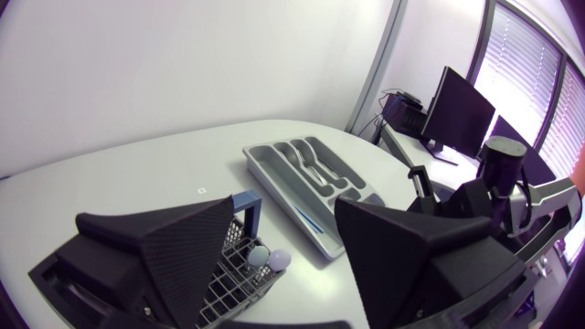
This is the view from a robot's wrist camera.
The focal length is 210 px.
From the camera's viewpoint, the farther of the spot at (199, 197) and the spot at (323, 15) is the spot at (323, 15).
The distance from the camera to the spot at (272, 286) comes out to 31 centimeters.
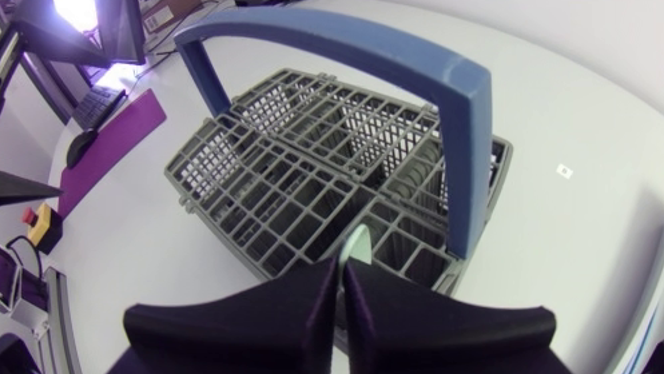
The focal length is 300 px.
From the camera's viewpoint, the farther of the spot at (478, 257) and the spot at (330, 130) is the spot at (478, 257).
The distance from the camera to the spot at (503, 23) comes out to 44 centimeters.
